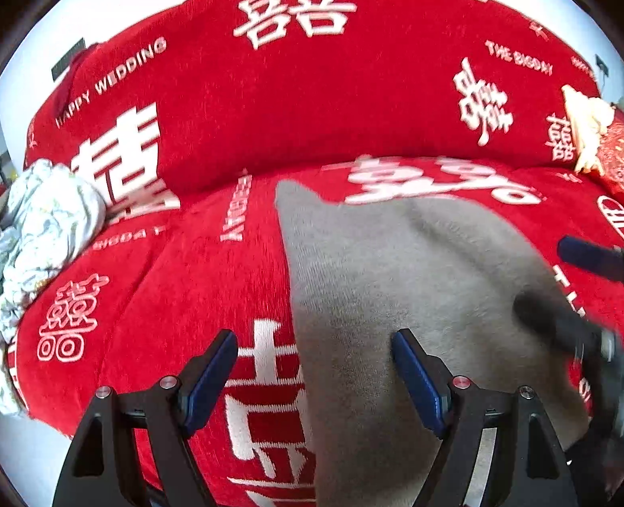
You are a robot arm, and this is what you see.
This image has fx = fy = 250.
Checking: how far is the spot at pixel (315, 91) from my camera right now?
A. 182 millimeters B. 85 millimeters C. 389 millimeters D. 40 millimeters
C. 389 millimeters
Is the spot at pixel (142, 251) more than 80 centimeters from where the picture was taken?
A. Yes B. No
B. No
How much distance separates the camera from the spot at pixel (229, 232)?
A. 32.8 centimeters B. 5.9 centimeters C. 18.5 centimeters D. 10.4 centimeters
A. 32.8 centimeters
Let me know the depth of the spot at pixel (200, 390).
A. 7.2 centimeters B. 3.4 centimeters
A. 7.2 centimeters
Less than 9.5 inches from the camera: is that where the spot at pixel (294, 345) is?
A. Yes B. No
A. Yes
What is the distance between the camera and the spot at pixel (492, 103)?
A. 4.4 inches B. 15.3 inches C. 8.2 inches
B. 15.3 inches
